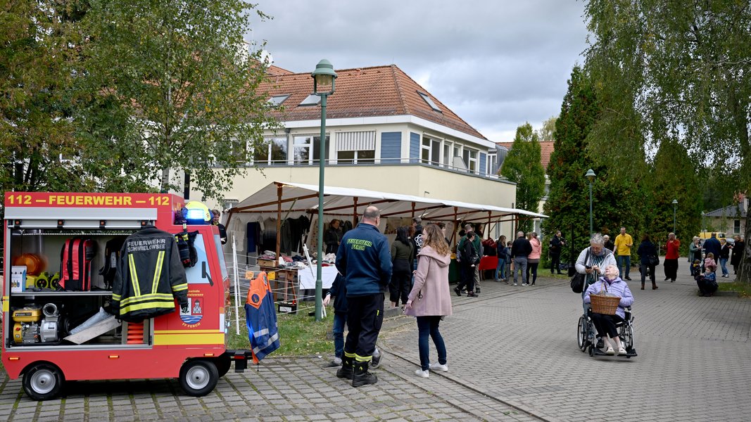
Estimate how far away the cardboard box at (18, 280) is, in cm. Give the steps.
Endpoints: (18, 265), (18, 292)
Real span ≈ 26.1 cm
Span in pixels = 292 - 265 = 27 px
Focal length ≈ 720 px
Depth = focal length * real span / span in pixels = 720 * 26.1 / 27 = 696.0 cm
